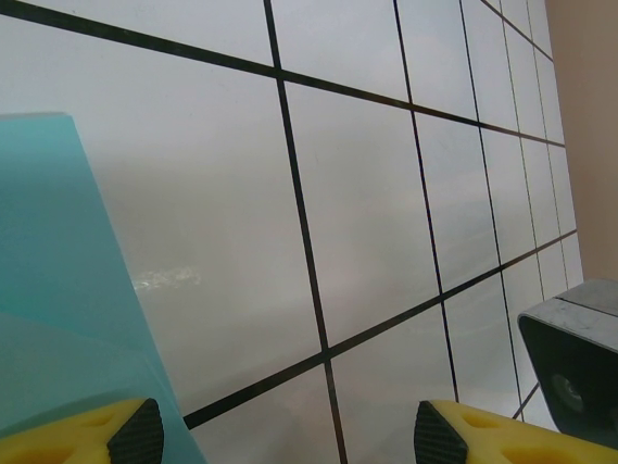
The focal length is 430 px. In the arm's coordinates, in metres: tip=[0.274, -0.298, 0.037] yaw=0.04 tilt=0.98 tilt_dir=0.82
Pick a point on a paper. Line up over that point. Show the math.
Paper: pixel (24, 305)
Going straight down, the gripper lands at: (203, 404)
Offset right in the picture ≈ -0.045 m
Offset up in the picture ≈ 0.025 m
Picture right, in the arm's axes = (cos(yaw), sin(yaw)) = (cos(0.04), sin(0.04)) = (0.999, 0.040)
Picture up, in the arm's axes = (-sin(yaw), cos(yaw)) = (-0.040, 0.999)
Move = offset right * picture right + offset up * picture up = -0.045 * (0.999, 0.040) + 0.025 * (-0.040, 0.999) = (-0.046, 0.023) m
Goal = tip + move = (0.274, -0.298) + (-0.046, 0.023) = (0.228, -0.275) m
Length of the move = sqrt((-0.046)^2 + 0.023^2) = 0.051 m
Already lined up (within 0.02 m)? 0.051 >= 0.02, so no
